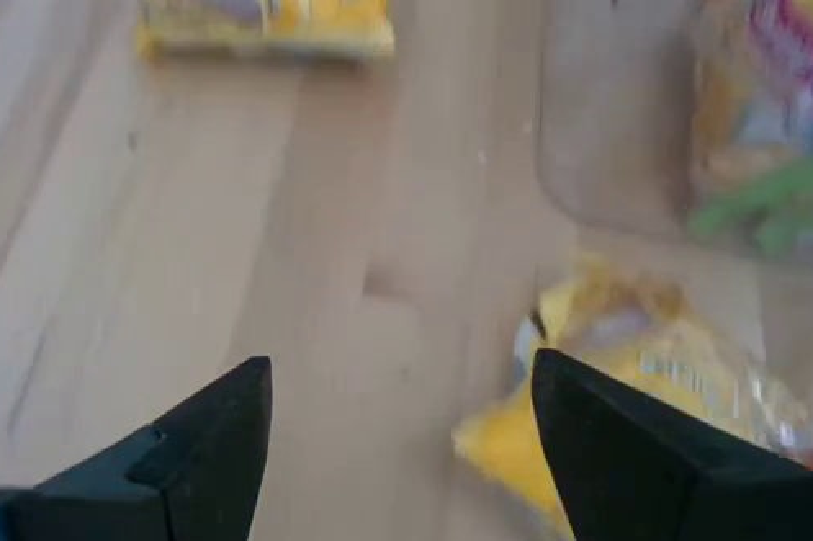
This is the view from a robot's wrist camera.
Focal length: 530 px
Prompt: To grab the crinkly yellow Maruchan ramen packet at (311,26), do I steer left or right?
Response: left

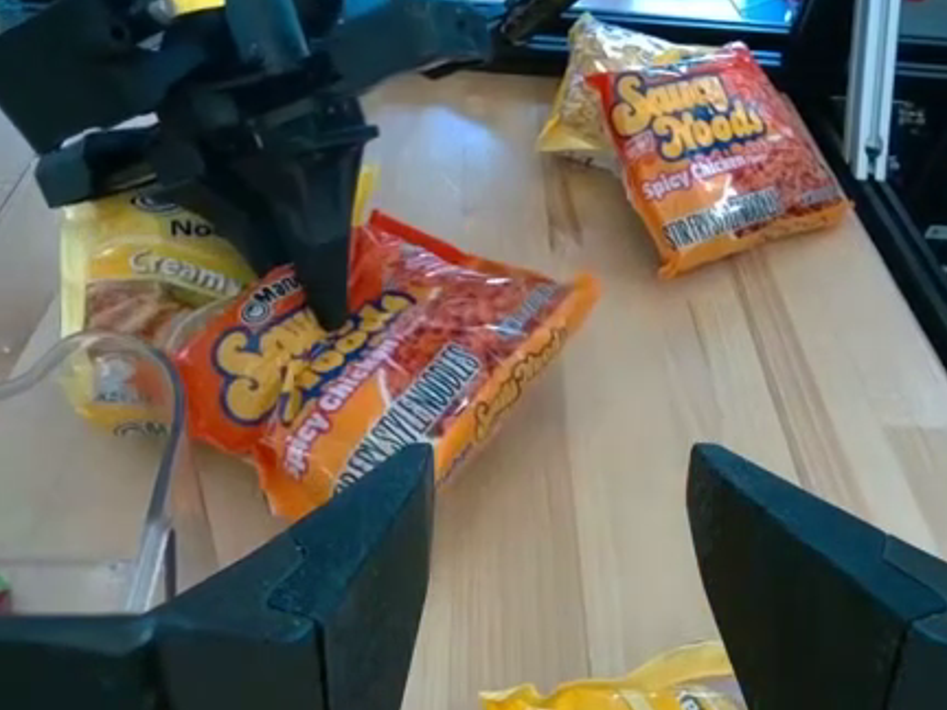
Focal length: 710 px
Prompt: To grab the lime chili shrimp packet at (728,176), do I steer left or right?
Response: right

